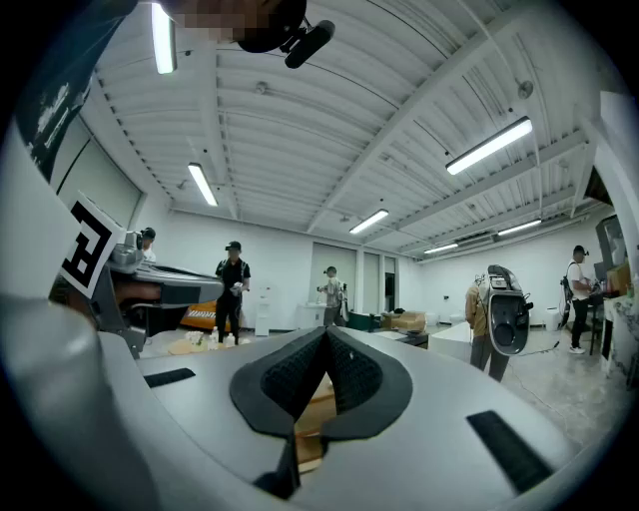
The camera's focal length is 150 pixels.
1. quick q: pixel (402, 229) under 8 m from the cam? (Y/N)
Y
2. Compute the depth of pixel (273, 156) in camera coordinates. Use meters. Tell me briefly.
1.78 m from the camera.
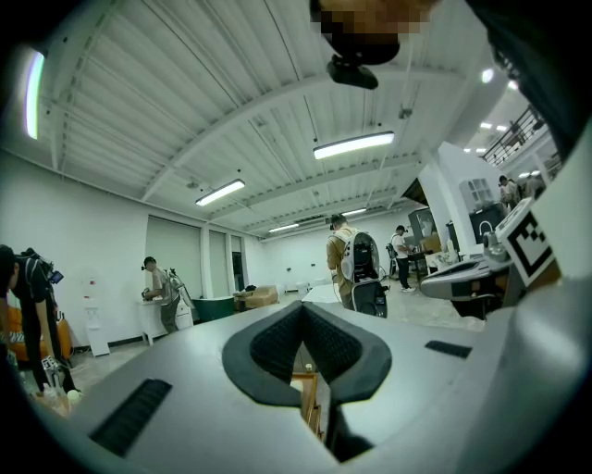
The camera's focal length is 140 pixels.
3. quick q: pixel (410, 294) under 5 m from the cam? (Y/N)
Y
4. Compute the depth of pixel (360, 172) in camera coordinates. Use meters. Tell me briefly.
2.49 m from the camera.
